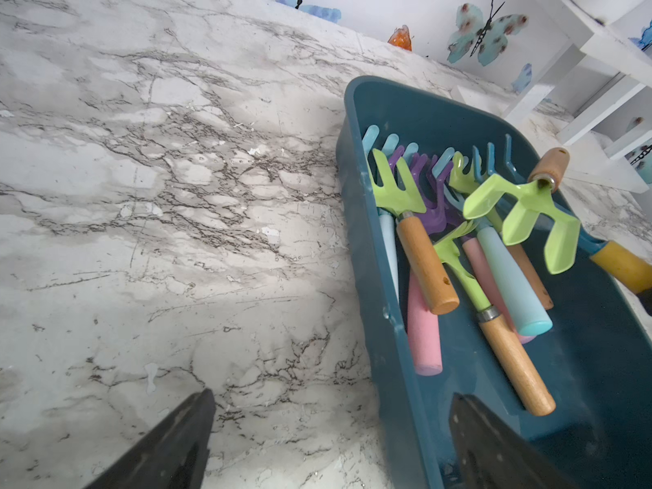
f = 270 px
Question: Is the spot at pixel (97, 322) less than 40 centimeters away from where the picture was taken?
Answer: Yes.

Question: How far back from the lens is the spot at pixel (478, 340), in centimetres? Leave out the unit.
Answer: 24.8

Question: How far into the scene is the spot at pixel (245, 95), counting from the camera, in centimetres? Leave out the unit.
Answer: 30.2

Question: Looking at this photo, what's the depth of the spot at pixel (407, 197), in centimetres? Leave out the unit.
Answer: 27.2

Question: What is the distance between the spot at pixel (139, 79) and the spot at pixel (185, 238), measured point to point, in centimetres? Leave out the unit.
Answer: 16.9

